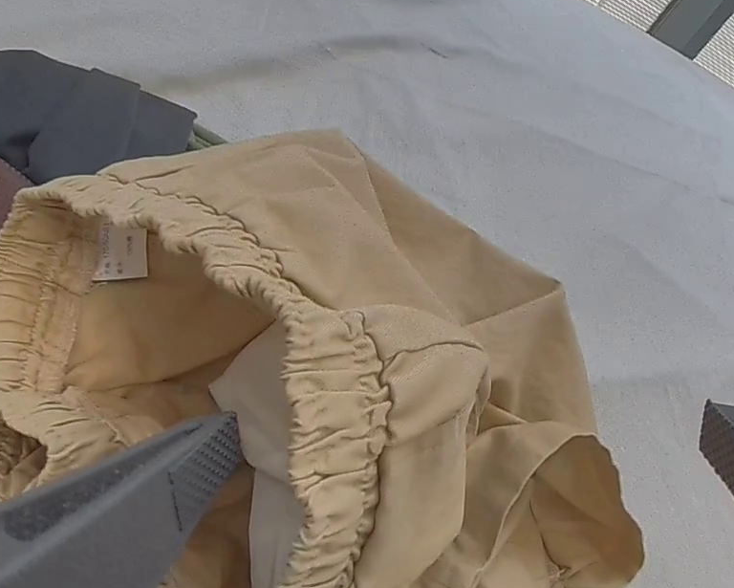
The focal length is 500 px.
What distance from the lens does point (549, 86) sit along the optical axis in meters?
0.566

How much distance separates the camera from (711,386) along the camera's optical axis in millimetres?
373

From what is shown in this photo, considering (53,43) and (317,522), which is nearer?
(317,522)

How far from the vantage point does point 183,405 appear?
206mm

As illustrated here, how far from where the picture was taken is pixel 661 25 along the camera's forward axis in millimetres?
1133

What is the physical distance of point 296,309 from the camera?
0.113m

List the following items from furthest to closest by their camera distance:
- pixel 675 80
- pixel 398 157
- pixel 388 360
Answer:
1. pixel 675 80
2. pixel 398 157
3. pixel 388 360

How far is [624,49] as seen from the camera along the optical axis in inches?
32.69

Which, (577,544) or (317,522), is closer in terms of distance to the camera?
(317,522)

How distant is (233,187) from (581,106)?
21.74 inches

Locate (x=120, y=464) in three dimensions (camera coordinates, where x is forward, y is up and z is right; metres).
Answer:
(0.079, -0.029, -0.040)

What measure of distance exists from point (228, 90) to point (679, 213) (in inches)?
20.30

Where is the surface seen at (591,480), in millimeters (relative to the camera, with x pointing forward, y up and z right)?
(235, -99, 108)

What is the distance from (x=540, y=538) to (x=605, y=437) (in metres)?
0.096

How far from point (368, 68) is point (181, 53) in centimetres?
16.9

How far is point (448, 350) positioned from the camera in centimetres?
14.7

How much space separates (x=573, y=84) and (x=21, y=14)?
63.8 centimetres

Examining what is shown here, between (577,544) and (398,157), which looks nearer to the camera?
(577,544)

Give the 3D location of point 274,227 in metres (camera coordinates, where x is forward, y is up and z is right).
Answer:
(0.159, 0.021, -0.030)

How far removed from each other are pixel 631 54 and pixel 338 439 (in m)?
1.043

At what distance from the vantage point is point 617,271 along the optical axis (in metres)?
0.408

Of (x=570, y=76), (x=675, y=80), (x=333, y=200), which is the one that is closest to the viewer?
(x=333, y=200)

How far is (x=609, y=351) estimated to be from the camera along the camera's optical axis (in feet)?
1.153
